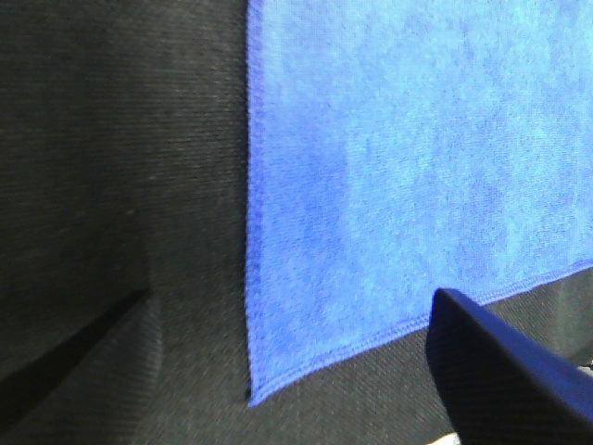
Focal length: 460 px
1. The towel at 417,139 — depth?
The camera is 18.0 centimeters from the towel at 417,139.
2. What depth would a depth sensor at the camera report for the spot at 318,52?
It's roughly 14.8 centimeters from the lens.
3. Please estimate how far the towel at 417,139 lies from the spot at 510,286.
About 10.6 centimeters apart.
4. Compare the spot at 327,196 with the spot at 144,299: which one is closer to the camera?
That would be the spot at 144,299.
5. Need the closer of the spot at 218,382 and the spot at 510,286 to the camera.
That's the spot at 218,382.
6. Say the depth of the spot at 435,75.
The camera is 18.0 centimeters from the spot at 435,75.
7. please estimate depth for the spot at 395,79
Maybe 16.8 centimeters.
